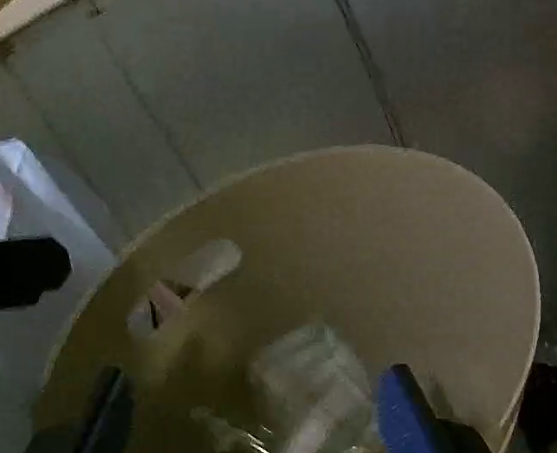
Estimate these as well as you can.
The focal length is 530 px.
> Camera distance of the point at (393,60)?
40.3cm
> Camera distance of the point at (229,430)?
26.1cm
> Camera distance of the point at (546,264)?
44.6cm
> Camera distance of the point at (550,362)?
49.5cm
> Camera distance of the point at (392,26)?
38.0cm
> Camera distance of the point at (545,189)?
39.3cm
